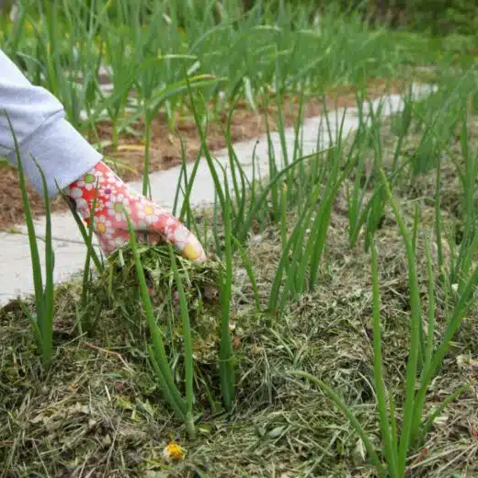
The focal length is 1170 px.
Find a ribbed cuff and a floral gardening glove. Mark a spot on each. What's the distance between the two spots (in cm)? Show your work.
Ribbed cuff: pixel (56, 155), depth ≈ 117.9 cm
Floral gardening glove: pixel (126, 210), depth ≈ 116.0 cm
Difference in the image plane ≈ 9.1 cm
Depth difference = 117.9 - 116.0 = 1.9 cm
Straight-line distance = √(difference in the image plane² + depth difference²) = √(9.1² + 1.9²) = 9.3 cm
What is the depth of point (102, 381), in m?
1.082
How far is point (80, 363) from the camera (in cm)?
110.2
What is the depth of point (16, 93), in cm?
115.3
